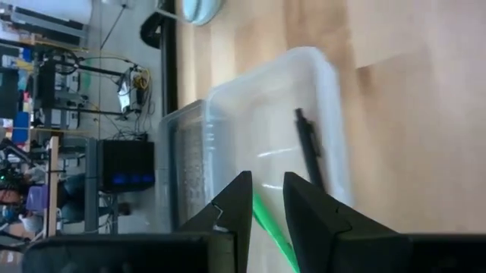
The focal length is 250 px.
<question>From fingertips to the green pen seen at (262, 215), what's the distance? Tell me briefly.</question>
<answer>The gap is 12.2 centimeters.</answer>
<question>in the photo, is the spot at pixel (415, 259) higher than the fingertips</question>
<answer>No.</answer>
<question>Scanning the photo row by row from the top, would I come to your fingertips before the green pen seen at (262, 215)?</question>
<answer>Yes.</answer>
